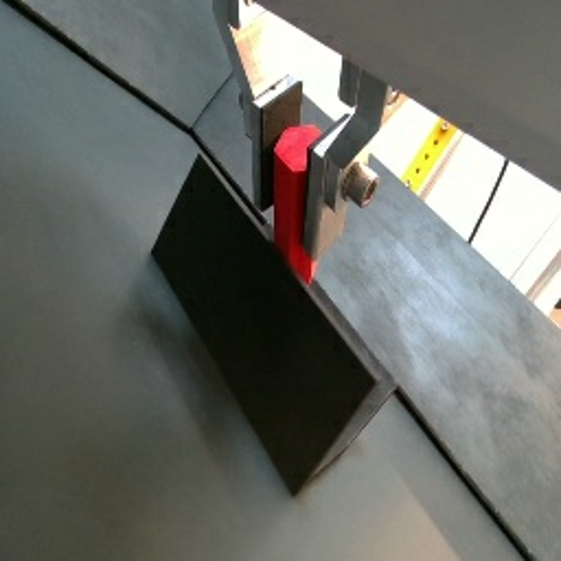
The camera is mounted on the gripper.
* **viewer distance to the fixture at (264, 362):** 14.5 centimeters
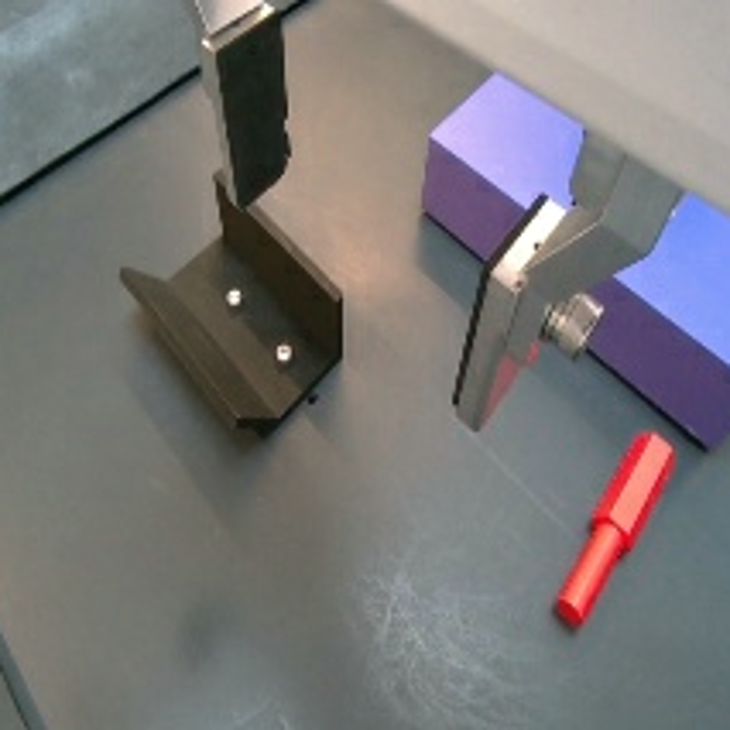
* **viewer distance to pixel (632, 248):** 9.3 centimeters
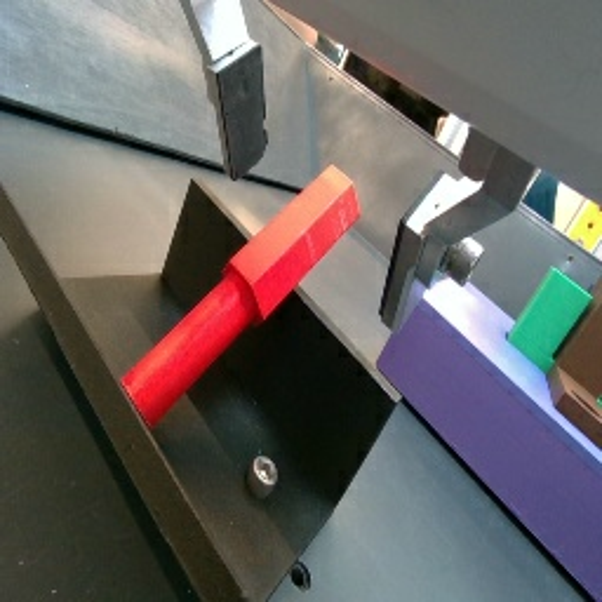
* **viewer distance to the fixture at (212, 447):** 12.9 centimeters
